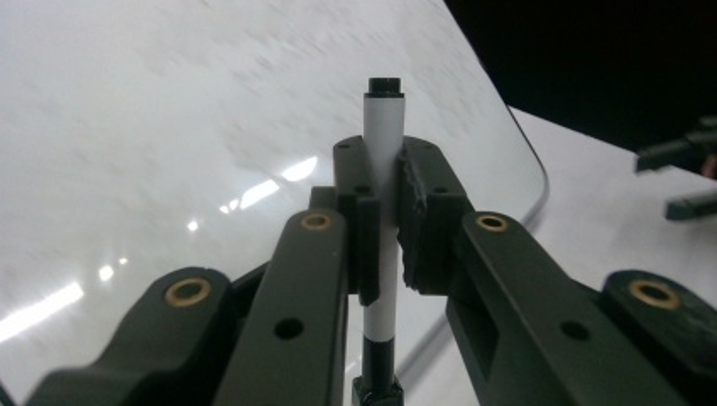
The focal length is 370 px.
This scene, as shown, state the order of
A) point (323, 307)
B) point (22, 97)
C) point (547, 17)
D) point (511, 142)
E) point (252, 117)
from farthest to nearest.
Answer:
point (547, 17)
point (511, 142)
point (252, 117)
point (22, 97)
point (323, 307)

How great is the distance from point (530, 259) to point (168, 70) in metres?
0.205

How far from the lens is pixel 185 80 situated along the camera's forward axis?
0.662ft

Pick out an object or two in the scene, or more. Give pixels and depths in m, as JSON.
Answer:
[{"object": "marker", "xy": [384, 127], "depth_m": 0.103}]

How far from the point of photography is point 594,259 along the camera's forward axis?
337 mm

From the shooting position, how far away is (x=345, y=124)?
0.251 metres

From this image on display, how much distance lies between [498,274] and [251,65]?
0.210 m

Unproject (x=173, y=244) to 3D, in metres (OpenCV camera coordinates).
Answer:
(-0.090, 0.020, 0.177)

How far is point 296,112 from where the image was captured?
0.766 ft

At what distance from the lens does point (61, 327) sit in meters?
0.148

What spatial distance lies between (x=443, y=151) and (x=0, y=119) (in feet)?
0.860

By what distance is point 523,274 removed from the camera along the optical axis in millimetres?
64

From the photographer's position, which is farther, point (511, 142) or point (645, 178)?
point (645, 178)

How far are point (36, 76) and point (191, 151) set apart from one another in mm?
72

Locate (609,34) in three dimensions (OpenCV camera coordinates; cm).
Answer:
(48.2, -32.4, 69.9)

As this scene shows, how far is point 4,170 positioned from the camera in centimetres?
15.2

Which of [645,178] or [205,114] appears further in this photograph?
[645,178]

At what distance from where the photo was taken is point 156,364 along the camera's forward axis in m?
0.049
